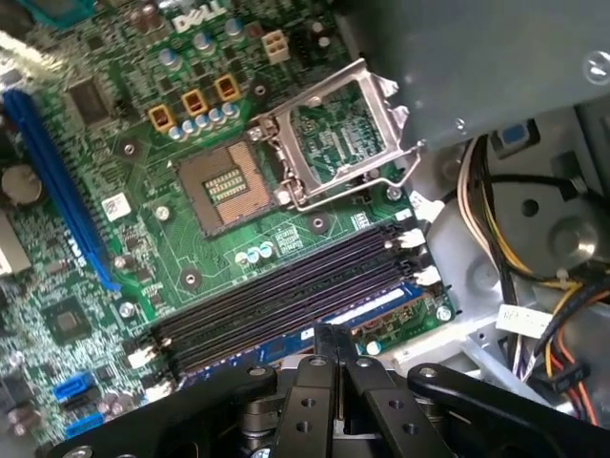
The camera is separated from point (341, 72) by 17.2 centimetres.
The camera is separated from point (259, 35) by 18.8 centimetres.
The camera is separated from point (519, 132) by 20.8 centimetres.
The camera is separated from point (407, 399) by 9.0 centimetres.
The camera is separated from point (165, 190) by 19.8 centimetres.
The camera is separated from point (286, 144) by 19.1 centimetres.
